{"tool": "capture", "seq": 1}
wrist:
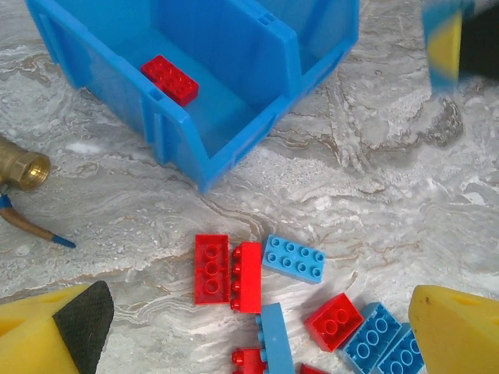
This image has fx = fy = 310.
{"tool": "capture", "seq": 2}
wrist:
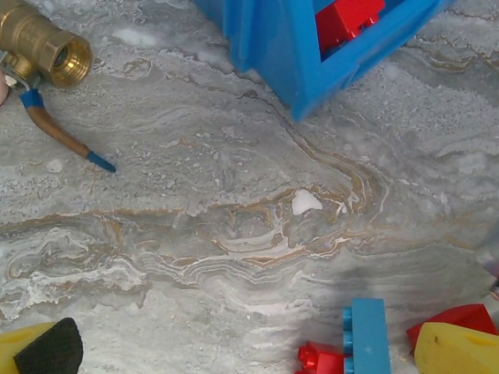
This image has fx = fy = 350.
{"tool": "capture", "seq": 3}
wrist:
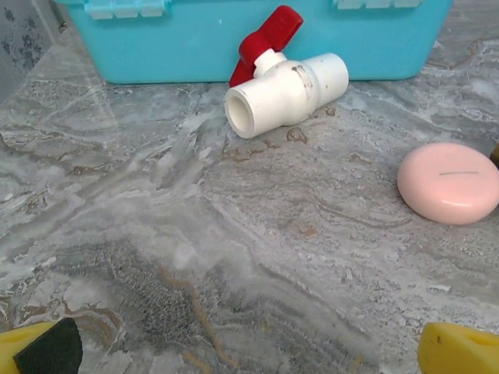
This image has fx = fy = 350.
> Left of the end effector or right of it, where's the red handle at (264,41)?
Right.
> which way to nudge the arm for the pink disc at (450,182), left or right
Right.
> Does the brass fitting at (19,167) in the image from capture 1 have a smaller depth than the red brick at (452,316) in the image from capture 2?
No.
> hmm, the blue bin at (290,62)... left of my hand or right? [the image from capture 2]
Right.
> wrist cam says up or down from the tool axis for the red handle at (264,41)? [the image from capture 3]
Up.
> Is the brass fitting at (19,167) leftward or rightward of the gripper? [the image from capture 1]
Left.
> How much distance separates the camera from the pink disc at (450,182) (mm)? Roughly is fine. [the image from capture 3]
171 mm.
